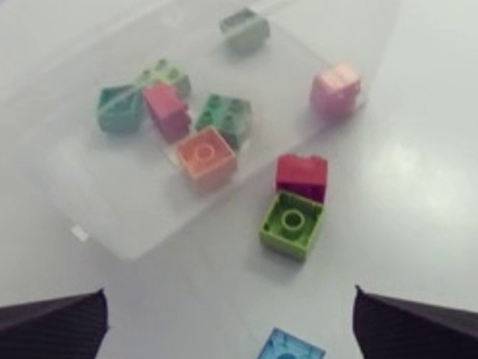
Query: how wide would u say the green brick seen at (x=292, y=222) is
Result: 3.3 centimetres
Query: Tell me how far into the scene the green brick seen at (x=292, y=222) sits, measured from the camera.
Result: 27.0 centimetres
